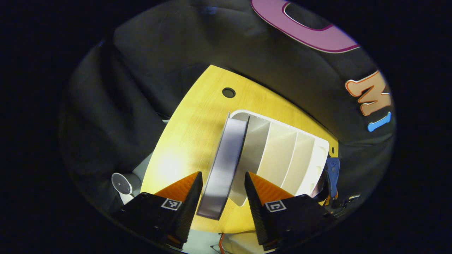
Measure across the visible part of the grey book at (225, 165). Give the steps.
Actual size ≈ 3.2 cm
Edges: (213, 162), (236, 169)
Size in pixels = sqrt((236 - 213)^2 + (169 - 162)^2) = 24 px
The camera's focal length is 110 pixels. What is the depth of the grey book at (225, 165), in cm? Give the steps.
Depth = focal length * actual size / size in pixels = 110 * 3.2 / 24 = 14.7 cm
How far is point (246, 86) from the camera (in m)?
0.468
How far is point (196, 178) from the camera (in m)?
0.119
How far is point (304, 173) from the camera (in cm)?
23.5
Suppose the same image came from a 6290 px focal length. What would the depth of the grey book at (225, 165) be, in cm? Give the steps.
Depth = focal length * actual size / size in pixels = 6290 * 3.2 / 24 = 838.7 cm
